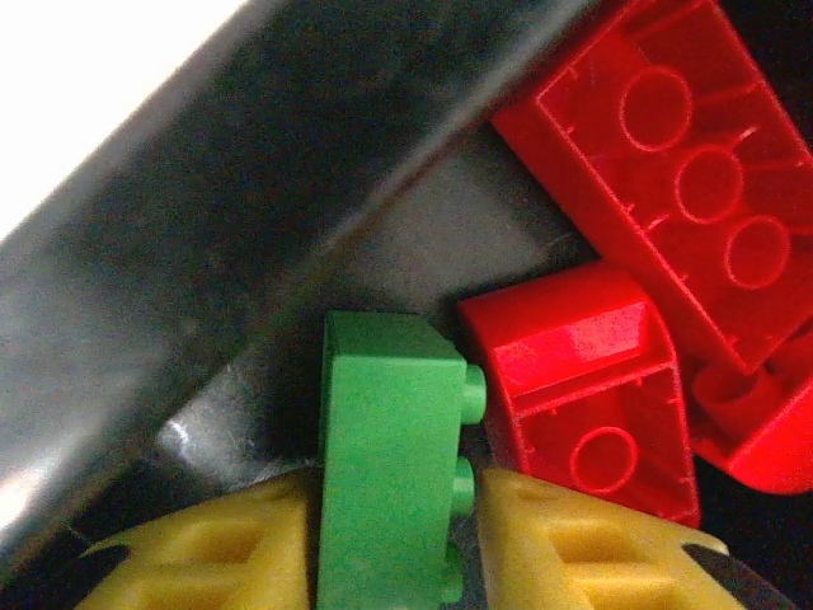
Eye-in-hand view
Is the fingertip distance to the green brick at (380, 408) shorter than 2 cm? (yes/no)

no

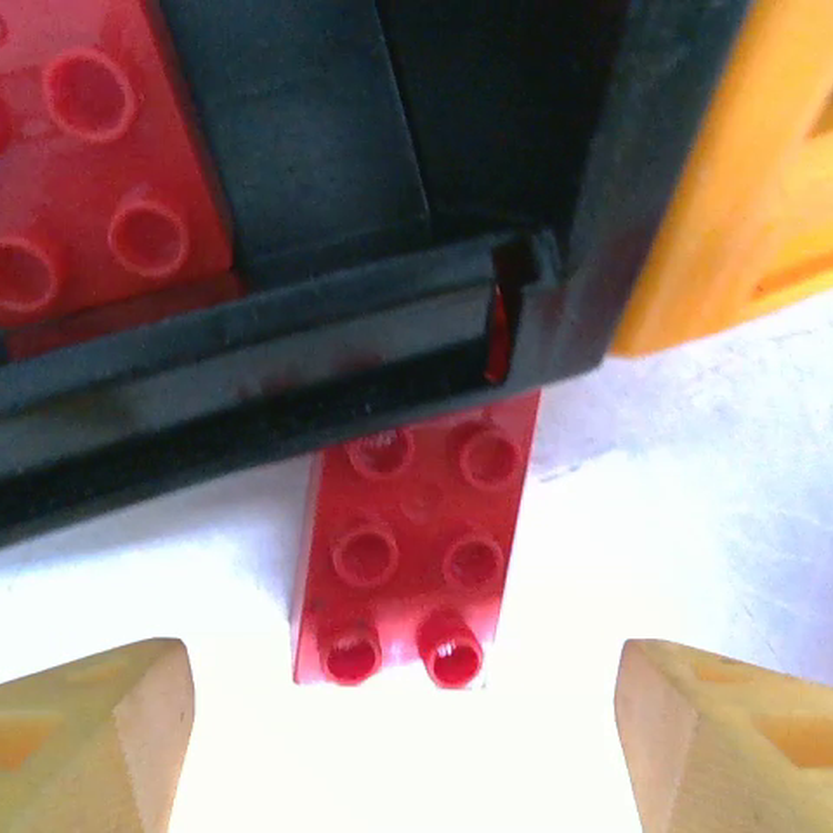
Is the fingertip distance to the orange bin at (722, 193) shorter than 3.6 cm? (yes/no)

no

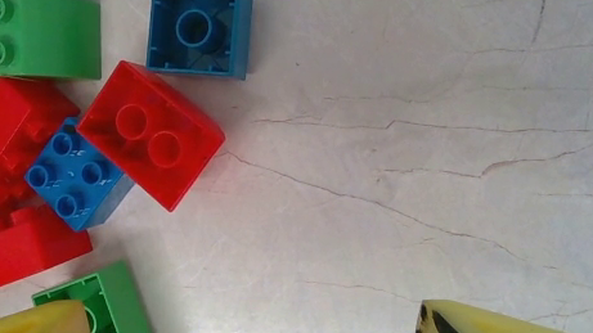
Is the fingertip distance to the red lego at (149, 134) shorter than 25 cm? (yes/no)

yes

